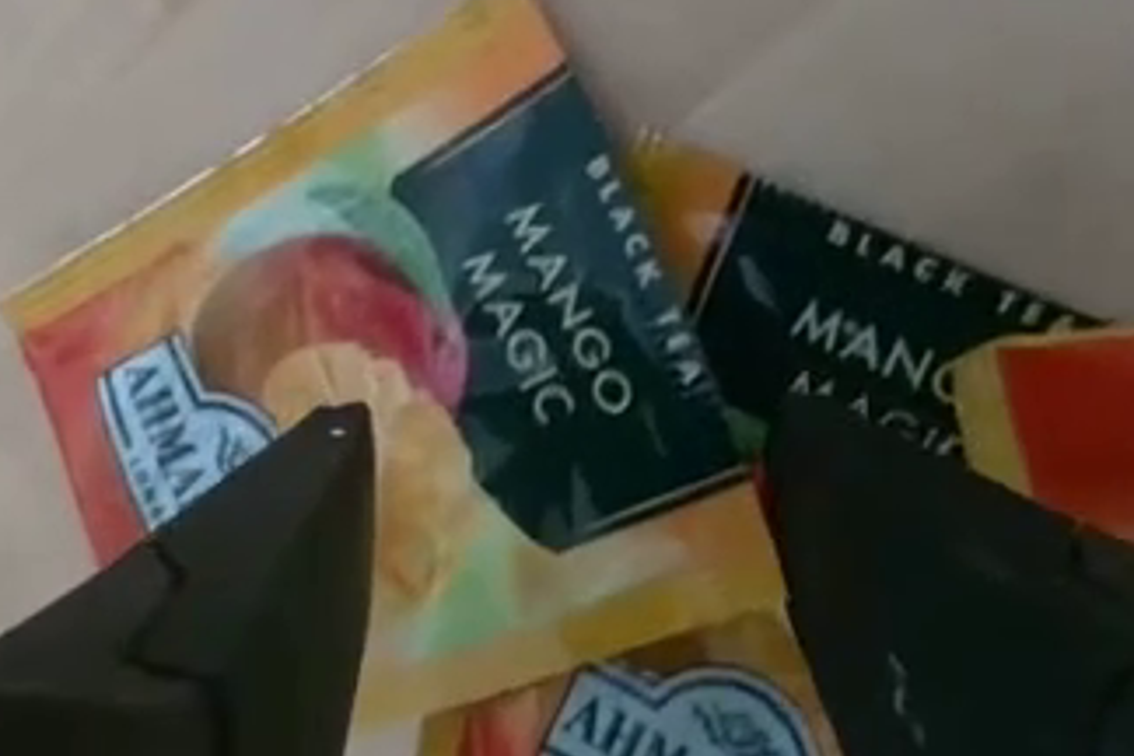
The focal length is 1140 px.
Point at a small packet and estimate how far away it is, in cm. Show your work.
Location: (400, 267)
Edges: (262, 141), (502, 686)
Span in the image = √((502 − 262)² + (686 − 141)²) = 596 px
True span ≈ 6.3 cm
Distance = focal length × true span ÷ span in the image = 1140 × 6.3 ÷ 596 = 12.1 cm
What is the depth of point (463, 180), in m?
0.12
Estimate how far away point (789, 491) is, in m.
0.10
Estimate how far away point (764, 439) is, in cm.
10.7
